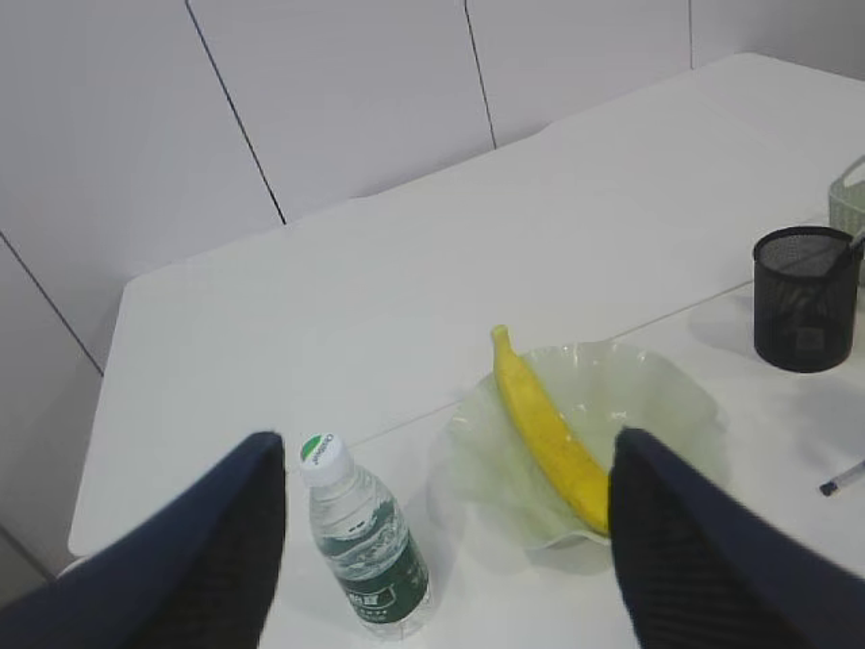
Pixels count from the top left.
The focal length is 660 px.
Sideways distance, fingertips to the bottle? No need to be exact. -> left: 2 inches
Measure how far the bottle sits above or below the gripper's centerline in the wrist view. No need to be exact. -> down: 9 inches
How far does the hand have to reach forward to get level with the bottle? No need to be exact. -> 9 inches
